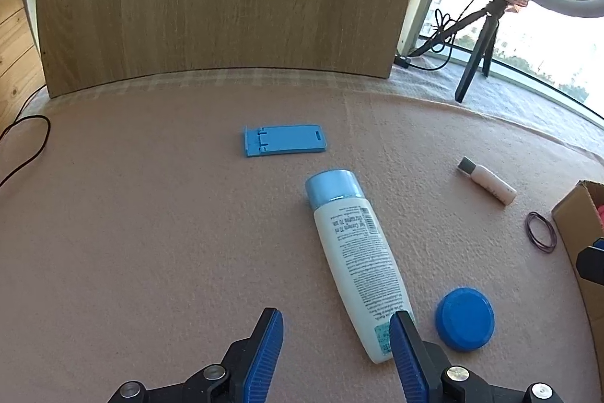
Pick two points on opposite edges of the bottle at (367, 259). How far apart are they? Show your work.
Actual span ≈ 4.4 cm
Edges: (332, 274), (390, 251)
Apparent span = √((390 − 332)² + (274 − 251)²) = 62 px
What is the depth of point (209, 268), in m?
0.198
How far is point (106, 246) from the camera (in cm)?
18.6
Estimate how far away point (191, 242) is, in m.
0.204
